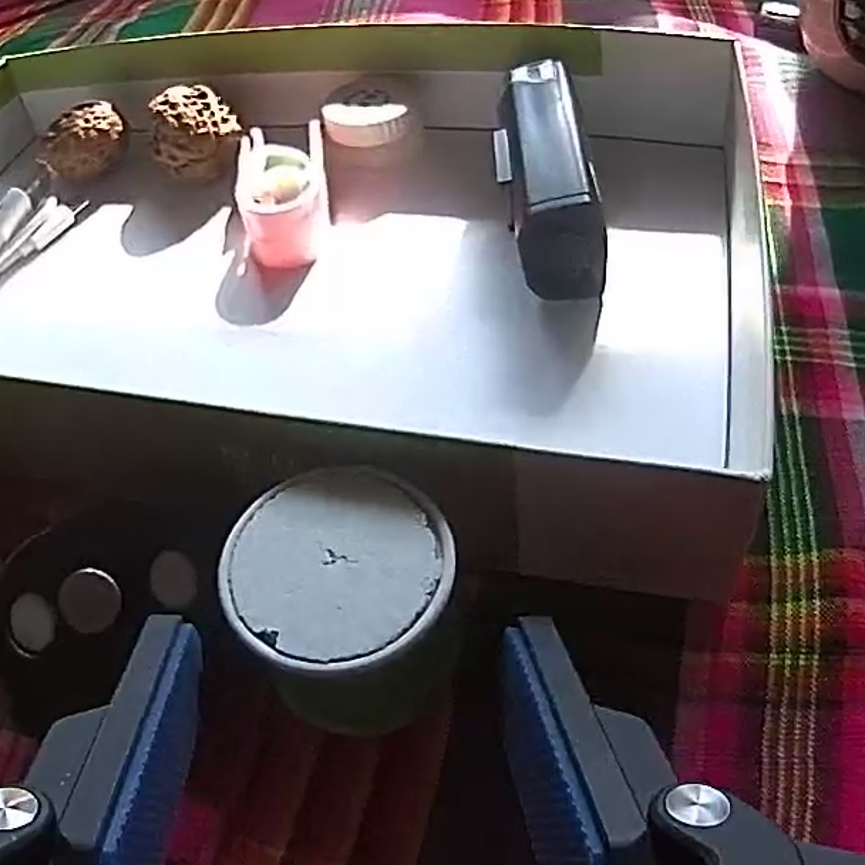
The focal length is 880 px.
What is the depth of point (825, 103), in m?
0.24
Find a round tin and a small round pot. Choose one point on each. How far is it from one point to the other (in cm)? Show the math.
Round tin: at (342, 612), depth: about 11.8 cm
Small round pot: at (370, 111), depth: about 22.7 cm
Gap in the image plane: about 11.0 cm
Depth gap = 22.7 - 11.8 = 10.9 cm
Straight-line distance = sqrt(gap in the image plane^2 + depth gap^2) = sqrt(11.0^2 + 10.9^2) = 15.5 cm
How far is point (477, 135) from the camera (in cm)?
24.1
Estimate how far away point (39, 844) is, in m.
0.07
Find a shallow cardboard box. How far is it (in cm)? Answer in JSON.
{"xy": [754, 261], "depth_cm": 14.8}
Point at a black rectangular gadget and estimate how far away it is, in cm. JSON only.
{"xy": [555, 197], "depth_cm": 17.6}
